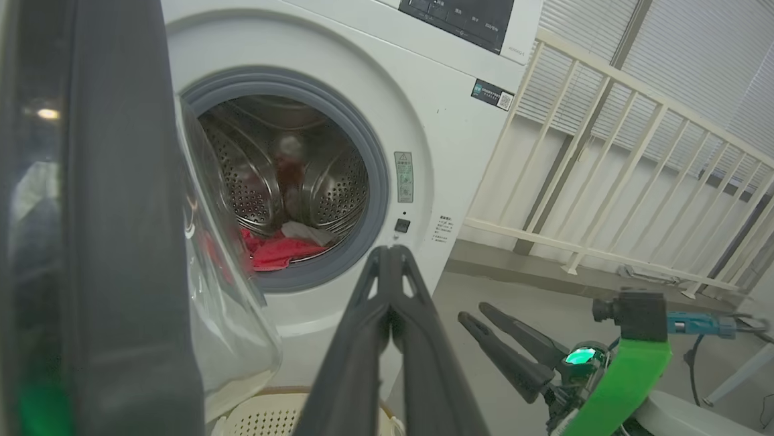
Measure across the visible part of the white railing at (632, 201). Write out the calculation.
Actual span ≈ 84.1 cm
Endpoints: (606, 260), (678, 102)
Apparent span = √((678 − 606)² + (260 − 102)²) = 174 px
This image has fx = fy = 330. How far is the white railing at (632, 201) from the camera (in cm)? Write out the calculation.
Distance from the camera = focal length × actual span ÷ apparent span = 330 × 84.1 ÷ 174 = 159.5 cm
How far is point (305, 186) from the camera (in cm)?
79.9
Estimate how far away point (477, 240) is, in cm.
175.7
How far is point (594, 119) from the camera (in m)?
1.503
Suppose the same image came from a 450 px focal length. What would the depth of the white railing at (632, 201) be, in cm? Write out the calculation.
Distance from the camera = focal length × actual span ÷ apparent span = 450 × 84.1 ÷ 174 = 217.5 cm
